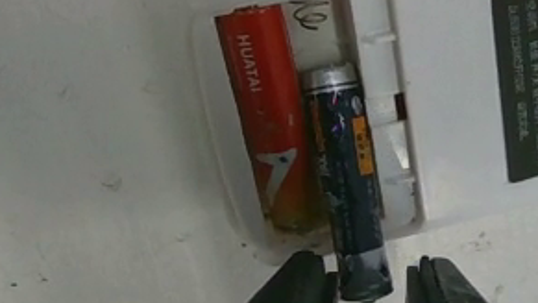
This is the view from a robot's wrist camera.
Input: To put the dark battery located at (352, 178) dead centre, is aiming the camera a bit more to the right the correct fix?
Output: Yes.
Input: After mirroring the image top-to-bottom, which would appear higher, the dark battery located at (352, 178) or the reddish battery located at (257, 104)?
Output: The dark battery.
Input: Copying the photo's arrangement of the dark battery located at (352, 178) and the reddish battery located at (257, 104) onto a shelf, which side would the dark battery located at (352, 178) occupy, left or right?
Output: Right.
